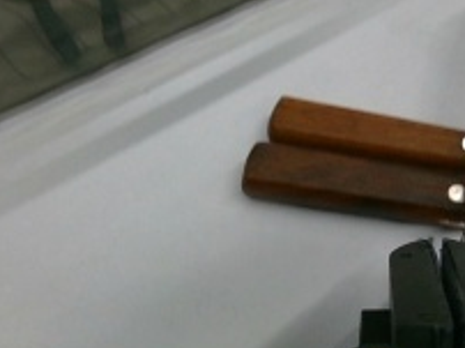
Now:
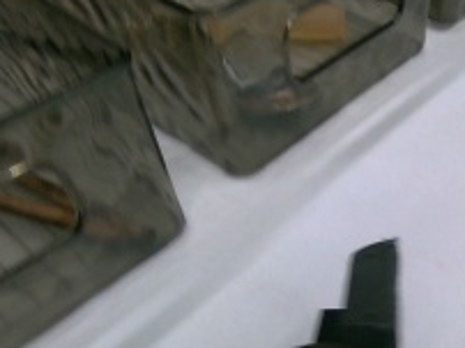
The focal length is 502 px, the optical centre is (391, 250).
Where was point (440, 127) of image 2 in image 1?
out of view
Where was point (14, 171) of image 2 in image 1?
out of view
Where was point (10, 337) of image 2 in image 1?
[173, 16]
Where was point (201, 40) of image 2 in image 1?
out of view
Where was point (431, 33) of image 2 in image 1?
out of view
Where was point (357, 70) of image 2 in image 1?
out of view
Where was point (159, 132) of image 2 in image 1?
out of view
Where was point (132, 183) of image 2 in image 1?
out of view
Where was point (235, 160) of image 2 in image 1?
out of view
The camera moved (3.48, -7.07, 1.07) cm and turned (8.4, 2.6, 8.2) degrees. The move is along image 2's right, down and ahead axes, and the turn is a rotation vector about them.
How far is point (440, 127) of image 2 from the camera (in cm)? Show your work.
In image 1: out of view, so can't triangulate
Depth by eye ≈ 25.7 cm
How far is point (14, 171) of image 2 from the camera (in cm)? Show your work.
In image 1: out of view, so can't triangulate
Depth by eye ≈ 13.6 cm
